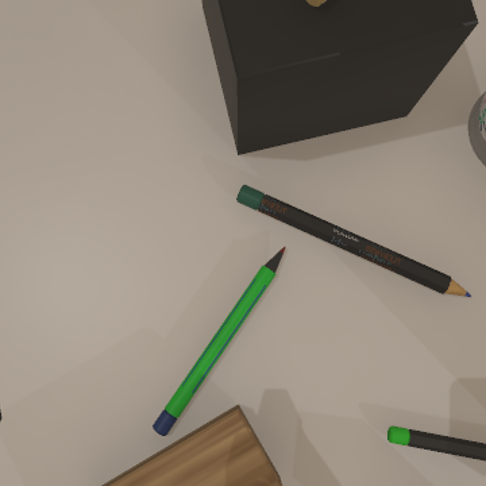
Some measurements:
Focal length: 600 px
Should the arm shift up or down, in the image from its camera, to be aimed at the pencil at (474, 450)? Tell me briefly.

Down, toward the pencil at (474, 450).

Could you tell me how far to the left or right the box at (328, 62) is from the fingers? Tell me briefly.

Approximately 3.0 cm right.

how far r the fingers from the pen at (216, 346)
Tell me briefly.

roughly 18.0 cm

Compared with the jaws, is the pencil at (350, 242) on the left or the right? Tell me briefly.

Right, I think.

